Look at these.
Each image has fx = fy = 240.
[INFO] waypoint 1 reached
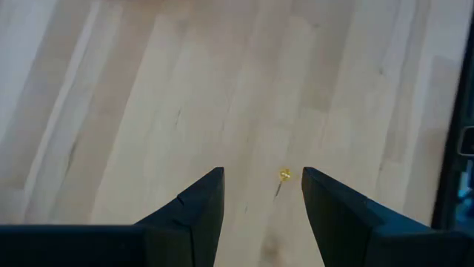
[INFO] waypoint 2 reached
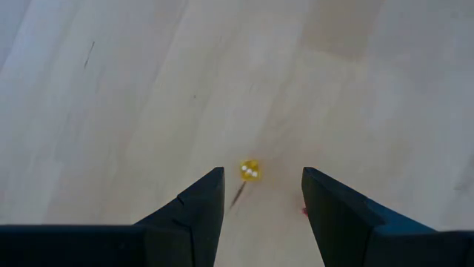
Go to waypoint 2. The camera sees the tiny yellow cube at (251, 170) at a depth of 8.2 in.
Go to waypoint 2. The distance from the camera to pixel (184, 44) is 8.6 in.
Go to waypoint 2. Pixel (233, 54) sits 8.5 in from the camera.
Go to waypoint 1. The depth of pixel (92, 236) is 1.4 in.
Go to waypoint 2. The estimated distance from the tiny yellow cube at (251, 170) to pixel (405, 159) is 4.9 in.
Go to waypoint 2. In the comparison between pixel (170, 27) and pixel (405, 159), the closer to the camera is pixel (405, 159).
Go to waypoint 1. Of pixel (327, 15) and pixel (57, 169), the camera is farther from pixel (327, 15).
